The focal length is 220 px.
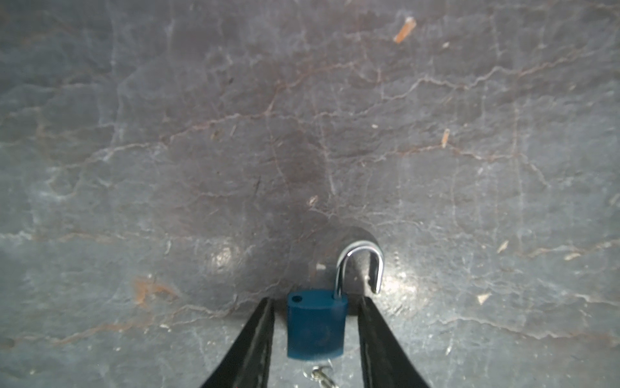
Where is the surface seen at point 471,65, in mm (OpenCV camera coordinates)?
(58, -42, 79)

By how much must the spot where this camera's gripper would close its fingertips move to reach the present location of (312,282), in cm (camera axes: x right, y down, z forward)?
(0.0, -1.2, 0.2)

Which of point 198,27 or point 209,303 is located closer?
point 198,27

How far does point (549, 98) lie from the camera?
3.26 inches

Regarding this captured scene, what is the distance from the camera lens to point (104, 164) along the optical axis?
83 millimetres

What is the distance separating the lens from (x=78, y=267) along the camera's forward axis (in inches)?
3.57

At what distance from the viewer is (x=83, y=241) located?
8.8 centimetres

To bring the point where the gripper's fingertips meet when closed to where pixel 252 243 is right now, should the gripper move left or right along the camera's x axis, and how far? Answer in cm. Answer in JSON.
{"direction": "left", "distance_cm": 2.5}

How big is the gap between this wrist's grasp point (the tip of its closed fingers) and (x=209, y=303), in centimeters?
4.6

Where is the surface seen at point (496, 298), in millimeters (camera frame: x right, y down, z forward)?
(85, 48, 100)

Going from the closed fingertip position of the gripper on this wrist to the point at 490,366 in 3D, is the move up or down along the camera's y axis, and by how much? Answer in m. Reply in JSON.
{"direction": "down", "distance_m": 0.033}

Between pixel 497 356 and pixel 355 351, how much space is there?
7.1 centimetres

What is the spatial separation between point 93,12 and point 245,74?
0.052 meters

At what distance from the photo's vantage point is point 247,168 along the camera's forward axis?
0.277 ft

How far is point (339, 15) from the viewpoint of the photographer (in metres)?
0.075

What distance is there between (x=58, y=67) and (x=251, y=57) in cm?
6.7

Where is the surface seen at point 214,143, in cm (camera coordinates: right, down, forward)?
(-3.8, -1.5, 8.2)

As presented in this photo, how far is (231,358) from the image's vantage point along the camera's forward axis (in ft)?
0.204

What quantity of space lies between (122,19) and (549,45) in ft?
0.495

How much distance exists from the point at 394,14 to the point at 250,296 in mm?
118

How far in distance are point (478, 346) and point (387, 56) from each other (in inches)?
5.17

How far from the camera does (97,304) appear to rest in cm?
9.5

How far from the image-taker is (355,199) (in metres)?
0.088
